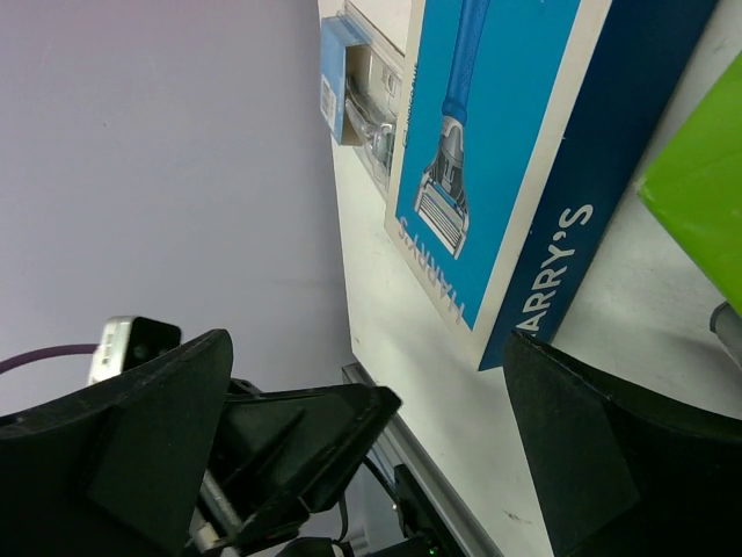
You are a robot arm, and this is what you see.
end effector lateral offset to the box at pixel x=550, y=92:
Right by 0.055 m.
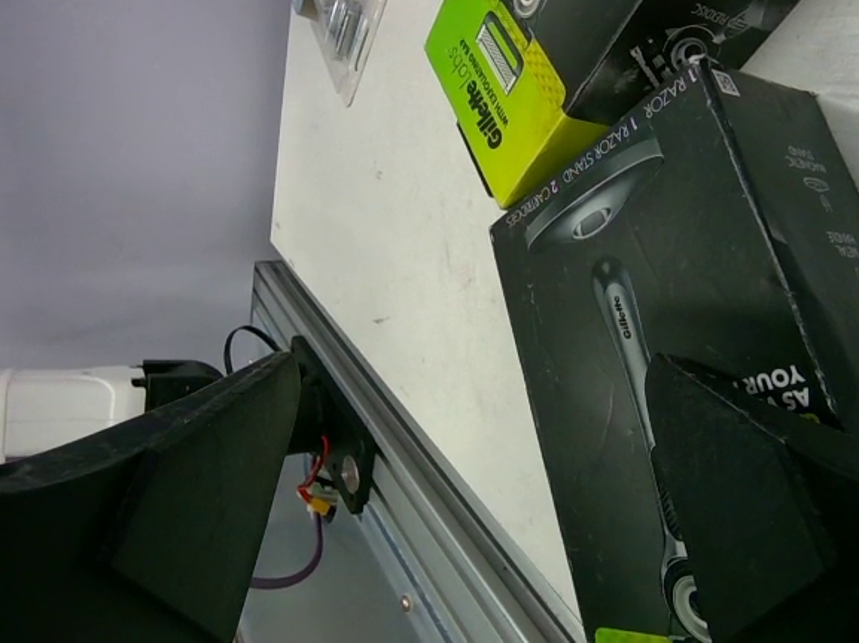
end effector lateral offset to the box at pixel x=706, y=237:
Right by 0.057 m.
